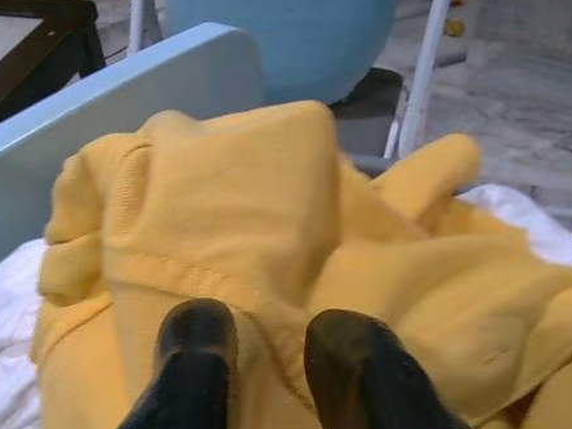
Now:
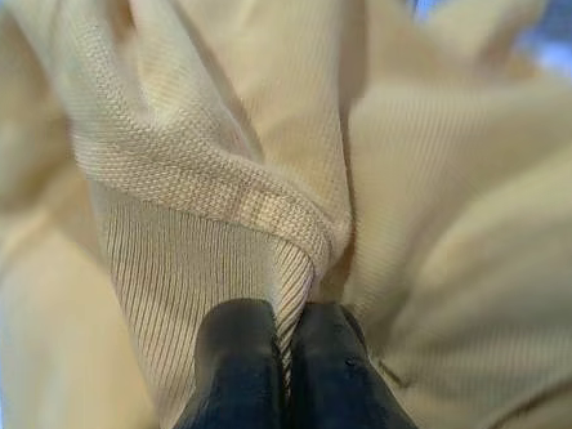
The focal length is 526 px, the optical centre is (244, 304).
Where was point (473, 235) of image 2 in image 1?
hidden
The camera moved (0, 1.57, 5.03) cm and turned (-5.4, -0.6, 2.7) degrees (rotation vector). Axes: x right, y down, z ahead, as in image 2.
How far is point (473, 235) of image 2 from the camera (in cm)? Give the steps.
Same point in image 1: hidden, so can't triangulate
Depth by eye ≈ 9.7 cm
